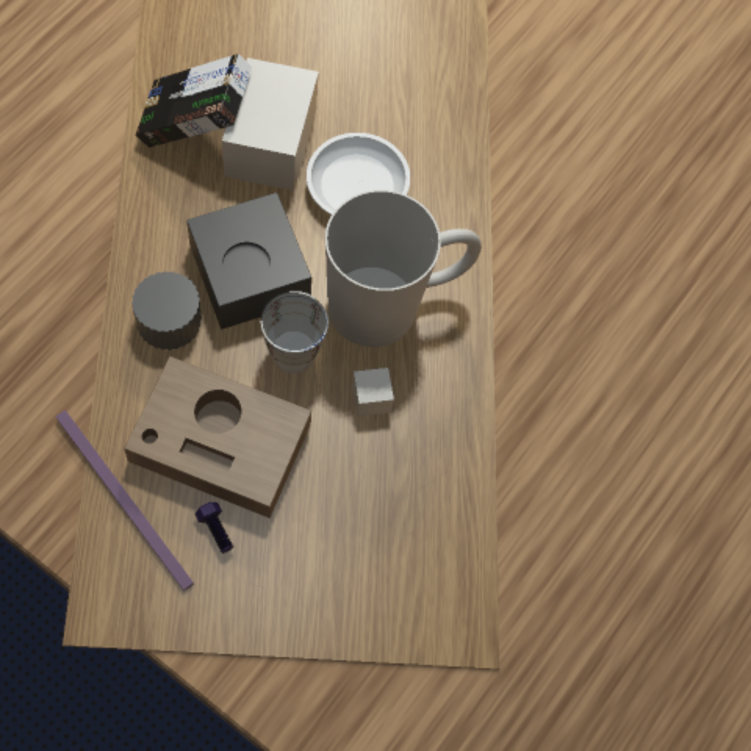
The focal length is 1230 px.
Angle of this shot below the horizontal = 66°
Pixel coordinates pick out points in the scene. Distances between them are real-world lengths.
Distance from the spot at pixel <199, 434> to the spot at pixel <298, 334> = 4.5in
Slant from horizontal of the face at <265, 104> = 0°
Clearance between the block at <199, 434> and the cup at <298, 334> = 1.0in
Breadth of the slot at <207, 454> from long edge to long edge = 0.4in
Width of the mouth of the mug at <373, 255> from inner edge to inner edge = 2.9in
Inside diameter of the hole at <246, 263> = 1.4in
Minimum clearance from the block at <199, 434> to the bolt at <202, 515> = 0.2in
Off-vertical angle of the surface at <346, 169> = 90°
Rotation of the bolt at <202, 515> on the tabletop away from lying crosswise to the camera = 61°
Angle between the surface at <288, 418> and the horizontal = 0°
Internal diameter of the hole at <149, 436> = 0.4in
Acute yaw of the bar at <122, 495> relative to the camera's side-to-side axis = 51°
